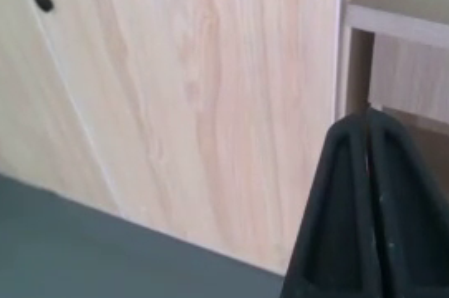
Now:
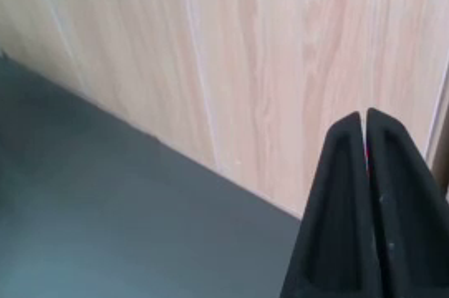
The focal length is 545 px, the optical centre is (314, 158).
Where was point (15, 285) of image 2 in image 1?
out of view
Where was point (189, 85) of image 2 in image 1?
[74, 136]
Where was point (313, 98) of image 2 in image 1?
[207, 135]
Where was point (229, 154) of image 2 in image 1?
[132, 201]
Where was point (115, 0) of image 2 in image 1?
out of view
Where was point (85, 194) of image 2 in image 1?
out of view
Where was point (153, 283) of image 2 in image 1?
out of view
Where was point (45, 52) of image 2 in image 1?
out of view
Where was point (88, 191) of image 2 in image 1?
out of view
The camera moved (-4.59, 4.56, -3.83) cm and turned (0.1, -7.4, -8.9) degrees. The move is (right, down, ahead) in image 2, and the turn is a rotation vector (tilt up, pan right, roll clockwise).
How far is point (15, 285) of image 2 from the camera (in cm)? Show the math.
In image 1: out of view, so can't triangulate
Depth ≈ 108.1 cm
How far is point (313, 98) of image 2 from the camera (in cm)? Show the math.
In image 1: (207, 135)
Lens distortion: small
Corrected for the turn = (207, 135) rotated by (-0.1, 7.4, 8.9) degrees = (283, 126)
Disparity in x = 283 − 313 = -30 px
Pixels from centre = 283 − 314 = -31 px
Depth = (focal length × move right − pixels from centre × move ahead) / disparity = (545 × (-4.59) − (-31) × (-3.83)) / (-30) = (-2501.55 − 118.73) / (-30) = -2620.28 / (-30) = 87.3 cm
